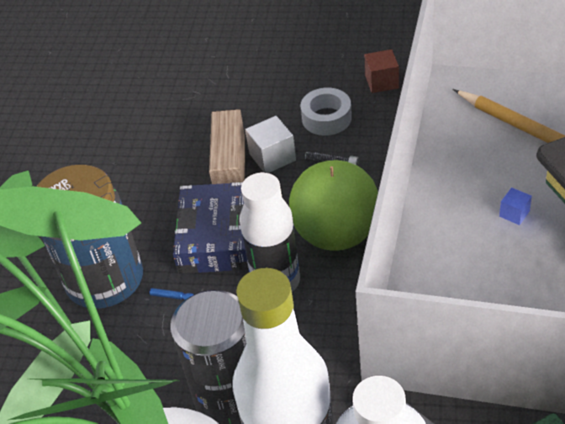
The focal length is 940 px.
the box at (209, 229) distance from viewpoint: 82.5 cm.
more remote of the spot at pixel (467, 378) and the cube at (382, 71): The cube at (382, 71).
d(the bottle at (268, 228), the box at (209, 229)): 10.0 cm.
